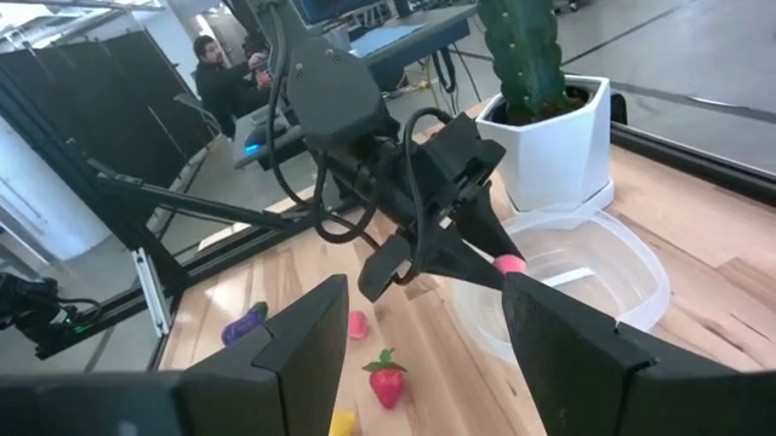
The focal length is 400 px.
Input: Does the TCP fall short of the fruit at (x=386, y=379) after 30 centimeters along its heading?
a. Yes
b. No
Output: b. No
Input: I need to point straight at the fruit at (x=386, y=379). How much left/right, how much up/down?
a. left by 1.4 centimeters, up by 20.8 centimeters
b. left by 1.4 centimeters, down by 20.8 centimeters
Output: b. left by 1.4 centimeters, down by 20.8 centimeters
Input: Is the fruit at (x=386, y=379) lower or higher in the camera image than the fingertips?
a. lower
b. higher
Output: a. lower
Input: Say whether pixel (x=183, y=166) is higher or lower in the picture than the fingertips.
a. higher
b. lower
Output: a. higher
